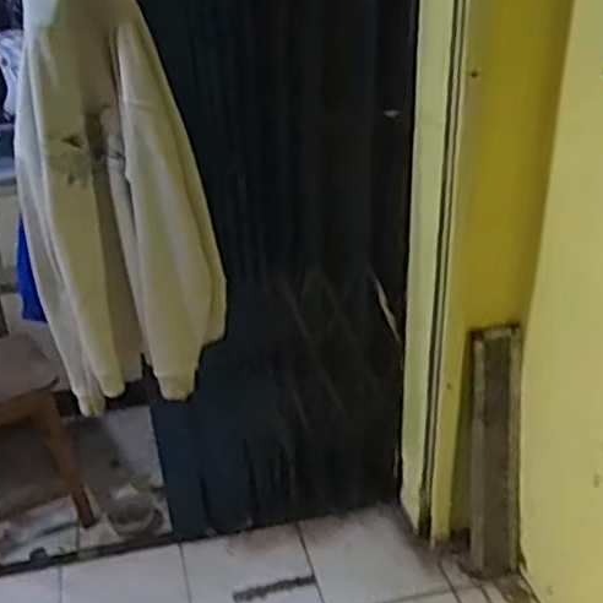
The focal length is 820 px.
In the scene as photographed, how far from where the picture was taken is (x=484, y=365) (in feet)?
5.88

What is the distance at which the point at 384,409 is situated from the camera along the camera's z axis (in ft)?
6.66

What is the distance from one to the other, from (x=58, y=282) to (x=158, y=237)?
207 millimetres

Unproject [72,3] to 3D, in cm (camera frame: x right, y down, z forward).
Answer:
(-36.0, -46.7, 127.6)

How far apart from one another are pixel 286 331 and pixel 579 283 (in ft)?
2.14

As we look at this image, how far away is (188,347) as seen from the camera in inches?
64.44

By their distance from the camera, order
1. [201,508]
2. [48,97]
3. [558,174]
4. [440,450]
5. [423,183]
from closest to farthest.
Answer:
[48,97]
[558,174]
[423,183]
[440,450]
[201,508]

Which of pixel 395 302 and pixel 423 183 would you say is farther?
pixel 395 302

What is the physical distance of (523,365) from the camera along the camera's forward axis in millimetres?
1770

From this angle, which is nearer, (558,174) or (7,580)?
(558,174)

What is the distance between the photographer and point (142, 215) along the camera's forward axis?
4.946 feet

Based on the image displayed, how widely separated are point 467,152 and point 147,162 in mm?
588

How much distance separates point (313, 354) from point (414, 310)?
0.842 ft

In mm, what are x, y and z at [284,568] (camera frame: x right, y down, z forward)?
(-42, 654, 1980)

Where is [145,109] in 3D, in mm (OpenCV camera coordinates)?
(-275, -334, 1422)

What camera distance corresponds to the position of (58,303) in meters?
1.53

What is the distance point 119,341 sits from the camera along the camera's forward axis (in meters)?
1.63

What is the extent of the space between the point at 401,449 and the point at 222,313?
2.239 ft

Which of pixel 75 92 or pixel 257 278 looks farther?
pixel 257 278

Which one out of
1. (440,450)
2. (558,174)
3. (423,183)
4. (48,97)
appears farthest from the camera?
(440,450)

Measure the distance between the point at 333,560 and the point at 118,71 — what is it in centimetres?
125.9

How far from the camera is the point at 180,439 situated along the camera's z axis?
6.385ft

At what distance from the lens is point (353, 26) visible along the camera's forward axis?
1.57m
